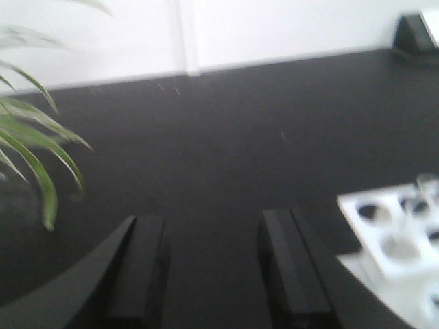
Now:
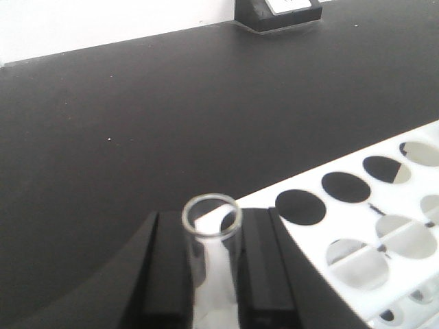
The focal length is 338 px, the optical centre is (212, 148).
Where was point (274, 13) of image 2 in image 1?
[436, 46]
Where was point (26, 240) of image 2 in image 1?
[235, 195]
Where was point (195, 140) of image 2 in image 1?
[352, 150]
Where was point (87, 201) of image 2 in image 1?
[272, 179]
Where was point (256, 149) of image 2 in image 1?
[407, 167]
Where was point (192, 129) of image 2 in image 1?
[350, 141]
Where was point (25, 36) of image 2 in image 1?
[220, 50]
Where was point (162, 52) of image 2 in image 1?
[323, 71]
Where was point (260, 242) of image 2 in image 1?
on the gripper
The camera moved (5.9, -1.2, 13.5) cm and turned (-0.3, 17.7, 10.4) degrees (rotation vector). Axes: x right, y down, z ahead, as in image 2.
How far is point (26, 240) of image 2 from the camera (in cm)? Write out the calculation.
In image 1: (235, 195)
Lens distortion: small
Without the rotation = (235, 195) rotated by (0.3, -17.7, -10.4) degrees = (138, 199)
Disparity in x = 138 - 26 = 112 px
Pixels from centre = 138 - 212 = -74 px
Depth = (focal length · move right - pixels from centre · move ahead) / disparity = (338 · 5.9 - (-74) · 13.5) / 112 = (1994.2 - (-999)) / 112 = 2993.2 / 112 = 26.7 cm
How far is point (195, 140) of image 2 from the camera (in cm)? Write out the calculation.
In image 1: (352, 150)
Lens distortion: small
Without the rotation = (352, 150) rotated by (0.3, -17.7, -10.4) degrees = (239, 134)
Disparity in x = 239 - 195 = 44 px
Pixels from centre = 239 - 212 = 27 px
Depth = (focal length · move right - pixels from centre · move ahead) / disparity = (338 · 5.9 - 27 · 13.5) / 44 = (1994.2 - 364.5) / 44 = 1629.7 / 44 = 37.0 cm
